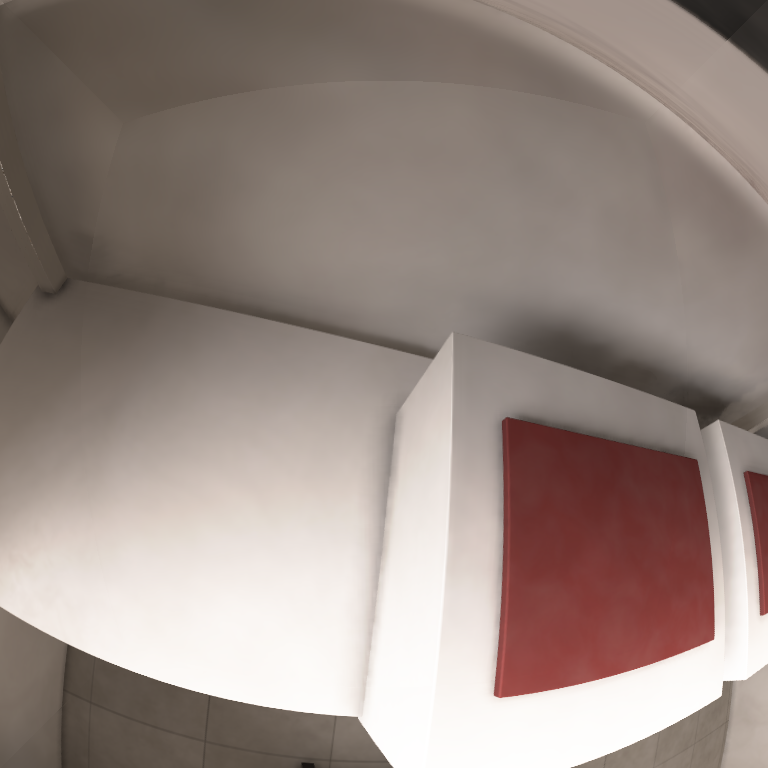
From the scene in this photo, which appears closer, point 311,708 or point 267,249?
point 311,708

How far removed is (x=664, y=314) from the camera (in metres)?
0.511

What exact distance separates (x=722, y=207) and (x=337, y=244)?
53.3 cm

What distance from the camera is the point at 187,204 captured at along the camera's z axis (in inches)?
17.47

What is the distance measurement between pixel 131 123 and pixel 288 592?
60.2cm

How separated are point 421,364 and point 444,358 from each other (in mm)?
213

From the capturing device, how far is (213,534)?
0.400 m

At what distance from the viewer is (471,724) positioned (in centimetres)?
20.3

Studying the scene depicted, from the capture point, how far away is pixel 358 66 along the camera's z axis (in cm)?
28.9

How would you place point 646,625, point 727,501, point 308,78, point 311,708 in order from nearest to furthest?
point 646,625, point 308,78, point 311,708, point 727,501

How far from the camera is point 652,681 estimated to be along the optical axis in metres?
0.239

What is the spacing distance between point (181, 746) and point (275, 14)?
217.2 cm

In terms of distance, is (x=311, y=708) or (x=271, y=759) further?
(x=271, y=759)

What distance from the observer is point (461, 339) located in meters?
0.379

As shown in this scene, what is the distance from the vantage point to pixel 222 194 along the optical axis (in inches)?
16.98

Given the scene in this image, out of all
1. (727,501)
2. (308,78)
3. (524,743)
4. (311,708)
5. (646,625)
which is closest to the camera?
(524,743)

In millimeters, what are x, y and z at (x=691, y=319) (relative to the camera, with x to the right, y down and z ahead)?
(523, -110, 506)

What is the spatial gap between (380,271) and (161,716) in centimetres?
189.8

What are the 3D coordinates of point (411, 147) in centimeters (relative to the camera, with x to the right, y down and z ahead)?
(3.0, -25.7, 36.6)

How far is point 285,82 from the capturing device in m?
0.305

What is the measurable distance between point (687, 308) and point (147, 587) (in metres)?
0.862

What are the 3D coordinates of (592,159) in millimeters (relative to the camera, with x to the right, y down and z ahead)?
(232, -250, 336)

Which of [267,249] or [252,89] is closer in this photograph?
[252,89]
